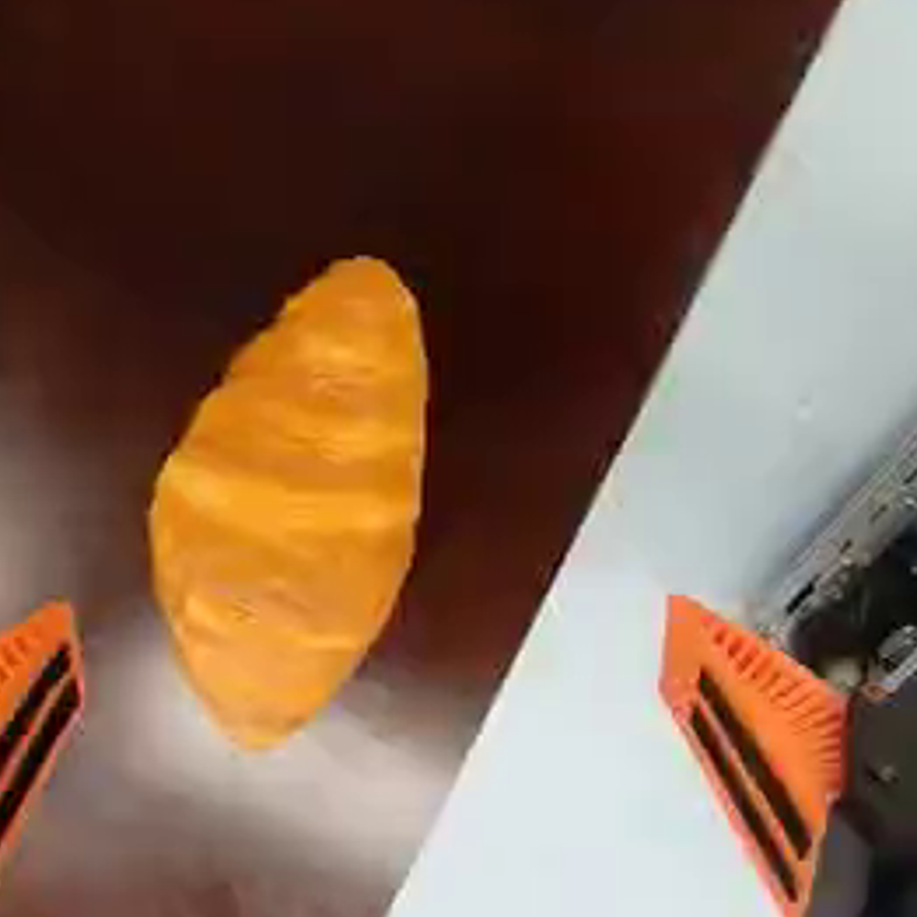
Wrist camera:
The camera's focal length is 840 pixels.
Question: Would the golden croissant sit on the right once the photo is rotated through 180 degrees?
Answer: Yes

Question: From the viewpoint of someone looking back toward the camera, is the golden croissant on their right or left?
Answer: Right

